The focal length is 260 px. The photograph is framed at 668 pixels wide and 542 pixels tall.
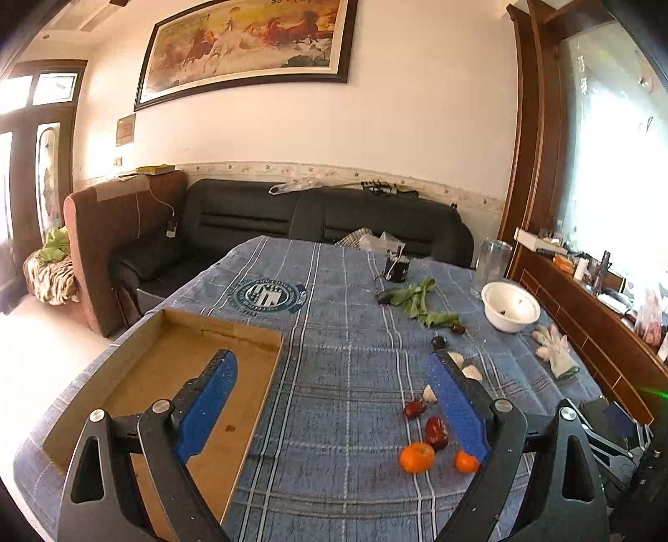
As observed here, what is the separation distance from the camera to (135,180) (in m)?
1.13

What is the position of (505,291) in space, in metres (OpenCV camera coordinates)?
(0.407, 0.026, 0.505)

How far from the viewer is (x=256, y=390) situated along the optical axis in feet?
0.91

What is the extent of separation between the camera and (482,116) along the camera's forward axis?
123.2 centimetres

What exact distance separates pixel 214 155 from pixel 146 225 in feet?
2.30

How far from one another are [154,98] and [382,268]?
7.615 feet

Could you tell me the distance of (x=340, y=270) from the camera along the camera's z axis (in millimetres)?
629

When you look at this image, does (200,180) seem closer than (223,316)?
No

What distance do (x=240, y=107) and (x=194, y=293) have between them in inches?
63.26

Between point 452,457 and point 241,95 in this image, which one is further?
point 241,95

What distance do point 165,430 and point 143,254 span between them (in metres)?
1.50

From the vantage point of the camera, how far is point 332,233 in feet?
4.59

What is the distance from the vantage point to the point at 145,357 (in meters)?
0.28

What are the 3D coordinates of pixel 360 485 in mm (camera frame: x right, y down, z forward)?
(27, 197, 186)

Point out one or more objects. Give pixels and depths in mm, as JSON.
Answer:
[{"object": "counter", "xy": [335, 376], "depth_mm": 324}]

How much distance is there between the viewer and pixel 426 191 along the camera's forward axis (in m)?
1.49

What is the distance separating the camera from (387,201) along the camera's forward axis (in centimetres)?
139.7

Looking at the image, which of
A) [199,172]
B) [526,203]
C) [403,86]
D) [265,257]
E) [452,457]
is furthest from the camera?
[199,172]
